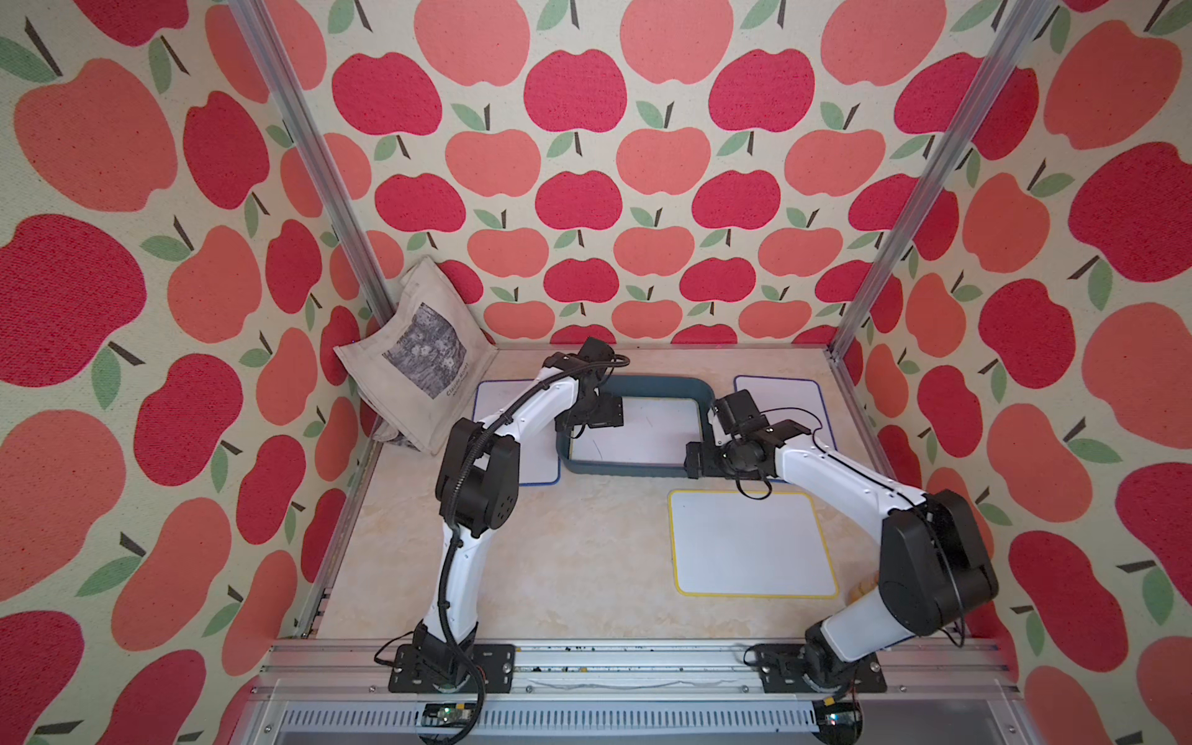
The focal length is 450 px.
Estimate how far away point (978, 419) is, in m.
0.798
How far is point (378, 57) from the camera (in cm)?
77.4
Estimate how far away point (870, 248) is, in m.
1.043
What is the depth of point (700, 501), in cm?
94.4
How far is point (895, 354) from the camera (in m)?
1.035
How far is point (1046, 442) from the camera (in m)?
0.677
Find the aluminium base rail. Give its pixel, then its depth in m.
(596, 694), 0.738 m
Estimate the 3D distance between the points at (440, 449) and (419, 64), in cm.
74.0
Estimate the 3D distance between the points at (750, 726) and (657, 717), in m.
0.143
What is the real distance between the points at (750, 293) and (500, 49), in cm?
75.2
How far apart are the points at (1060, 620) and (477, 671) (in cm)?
90.8
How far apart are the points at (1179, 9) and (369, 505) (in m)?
1.410
